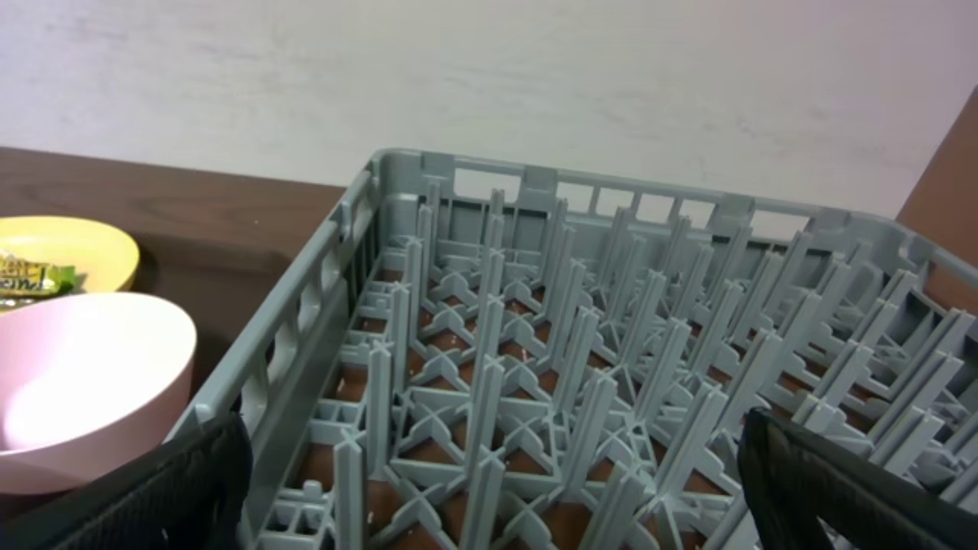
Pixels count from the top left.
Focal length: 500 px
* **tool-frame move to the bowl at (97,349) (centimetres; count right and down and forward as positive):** (-23, 9, 17)
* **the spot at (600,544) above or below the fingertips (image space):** below
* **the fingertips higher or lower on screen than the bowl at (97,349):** lower
